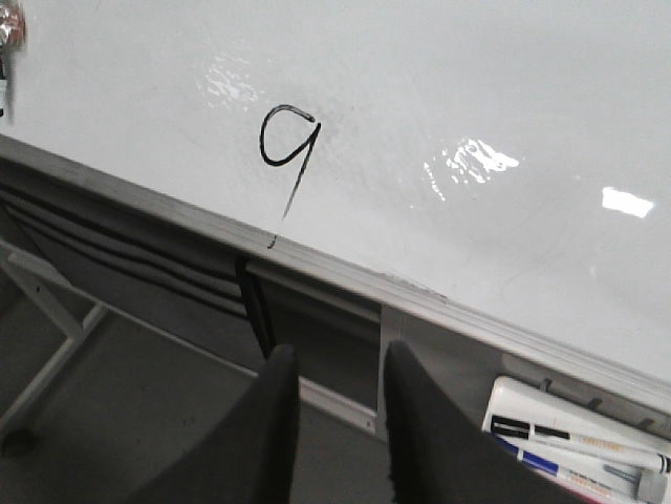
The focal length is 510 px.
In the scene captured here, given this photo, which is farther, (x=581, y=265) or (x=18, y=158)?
(x=18, y=158)

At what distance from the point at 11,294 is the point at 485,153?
1.458 m

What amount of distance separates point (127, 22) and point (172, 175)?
11.8 cm

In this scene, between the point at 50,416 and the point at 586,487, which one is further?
the point at 50,416

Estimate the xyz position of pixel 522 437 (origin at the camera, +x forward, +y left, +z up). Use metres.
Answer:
(0.443, -0.156, -0.168)

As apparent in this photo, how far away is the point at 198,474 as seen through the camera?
0.220ft

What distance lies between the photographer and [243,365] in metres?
0.761

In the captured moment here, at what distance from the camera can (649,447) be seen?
16.94 inches

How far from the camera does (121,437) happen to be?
3.833 ft

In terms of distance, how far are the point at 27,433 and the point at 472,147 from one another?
1263mm

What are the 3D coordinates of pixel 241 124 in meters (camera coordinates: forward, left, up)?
(0.377, 0.072, 0.085)

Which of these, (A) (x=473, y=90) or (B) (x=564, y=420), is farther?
(B) (x=564, y=420)

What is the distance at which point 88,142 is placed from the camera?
43.1 cm

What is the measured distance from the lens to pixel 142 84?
0.400m

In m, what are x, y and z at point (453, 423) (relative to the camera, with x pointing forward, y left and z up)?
(0.079, -0.017, -0.028)

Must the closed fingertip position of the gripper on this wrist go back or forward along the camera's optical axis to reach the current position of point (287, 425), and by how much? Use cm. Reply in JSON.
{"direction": "back", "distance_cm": 2.2}

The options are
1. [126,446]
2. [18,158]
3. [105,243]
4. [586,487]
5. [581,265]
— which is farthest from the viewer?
[126,446]

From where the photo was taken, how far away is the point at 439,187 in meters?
0.333

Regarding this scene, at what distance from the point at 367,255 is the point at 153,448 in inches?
39.51

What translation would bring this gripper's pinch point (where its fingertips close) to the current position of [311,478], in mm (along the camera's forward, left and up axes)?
(961, 59, -462)

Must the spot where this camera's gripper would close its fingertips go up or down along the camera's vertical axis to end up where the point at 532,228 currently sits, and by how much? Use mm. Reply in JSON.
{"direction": "up", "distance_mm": 40}

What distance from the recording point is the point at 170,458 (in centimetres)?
113.3

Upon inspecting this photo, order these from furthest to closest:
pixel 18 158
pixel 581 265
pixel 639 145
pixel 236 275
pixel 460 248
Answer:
pixel 236 275 → pixel 18 158 → pixel 460 248 → pixel 581 265 → pixel 639 145

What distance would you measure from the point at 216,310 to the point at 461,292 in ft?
1.206

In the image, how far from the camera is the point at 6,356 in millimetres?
1298

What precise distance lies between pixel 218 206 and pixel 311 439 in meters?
0.857

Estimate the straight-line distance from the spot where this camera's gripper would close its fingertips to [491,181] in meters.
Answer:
0.235
